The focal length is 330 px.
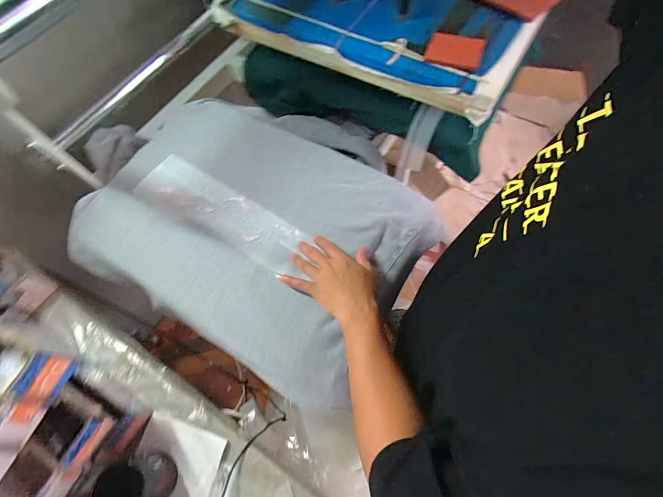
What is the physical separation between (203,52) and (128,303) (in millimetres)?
755

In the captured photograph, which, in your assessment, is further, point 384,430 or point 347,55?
point 347,55

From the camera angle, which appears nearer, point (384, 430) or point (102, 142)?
point (384, 430)

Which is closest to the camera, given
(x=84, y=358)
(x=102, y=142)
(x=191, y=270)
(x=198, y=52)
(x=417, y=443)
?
(x=417, y=443)

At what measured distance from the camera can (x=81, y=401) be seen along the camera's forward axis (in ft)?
1.618

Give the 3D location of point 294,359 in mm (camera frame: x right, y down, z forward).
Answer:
(-57, 170, 498)

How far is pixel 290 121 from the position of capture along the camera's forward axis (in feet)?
2.431

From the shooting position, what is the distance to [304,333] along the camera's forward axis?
51.0 cm

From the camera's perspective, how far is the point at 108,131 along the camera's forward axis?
74.7cm

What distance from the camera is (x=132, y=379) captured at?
2.020 feet

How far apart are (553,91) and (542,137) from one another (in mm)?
239

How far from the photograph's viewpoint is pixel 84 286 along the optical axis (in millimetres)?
921

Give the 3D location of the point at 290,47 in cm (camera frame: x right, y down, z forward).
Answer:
(-8.8, -42.7, 69.0)

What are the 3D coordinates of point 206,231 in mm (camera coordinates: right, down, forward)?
(-231, -31, 602)

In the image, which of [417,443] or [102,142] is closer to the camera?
[417,443]

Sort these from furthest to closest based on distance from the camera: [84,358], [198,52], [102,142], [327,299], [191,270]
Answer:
[198,52]
[102,142]
[84,358]
[191,270]
[327,299]

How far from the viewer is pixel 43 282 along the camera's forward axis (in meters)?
0.684

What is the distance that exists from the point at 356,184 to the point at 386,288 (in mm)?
206

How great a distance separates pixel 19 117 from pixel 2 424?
46.4cm

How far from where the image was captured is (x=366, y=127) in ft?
2.532

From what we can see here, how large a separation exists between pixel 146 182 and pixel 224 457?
53.1 centimetres

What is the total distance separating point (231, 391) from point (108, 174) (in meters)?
0.948

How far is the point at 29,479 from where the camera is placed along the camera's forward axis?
46.9cm
